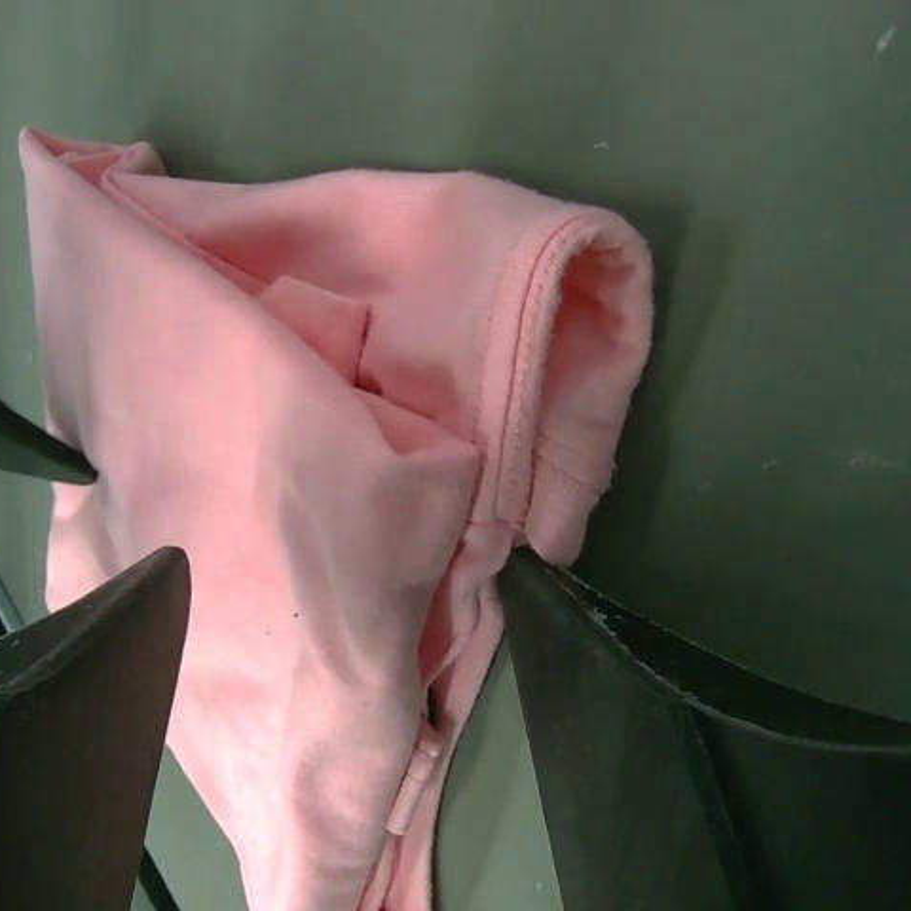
[INFO] the pink cloth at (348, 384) approach depth from the jaw tips (cm): 2
